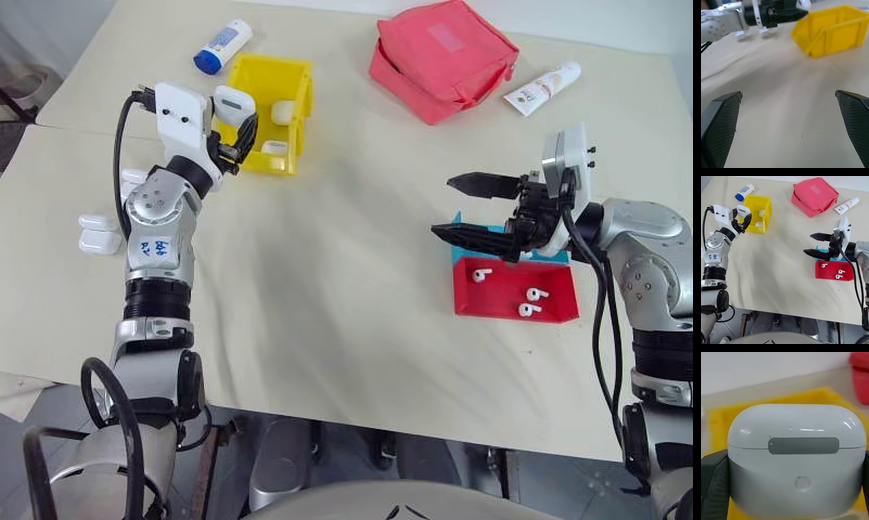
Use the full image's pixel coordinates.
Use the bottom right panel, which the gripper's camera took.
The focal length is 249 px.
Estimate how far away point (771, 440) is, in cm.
8.6
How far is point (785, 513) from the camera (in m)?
0.089
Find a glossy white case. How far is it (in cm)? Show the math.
Position in the image: (796, 461)
Opposite edges: (729, 462), (862, 462)
Size in the image = 862 - 729 = 133 px
True size ≈ 4.9 cm
Depth = focal length · true size / size in the image = 249 · 4.9 / 133 = 9.2 cm
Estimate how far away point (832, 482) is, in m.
0.089
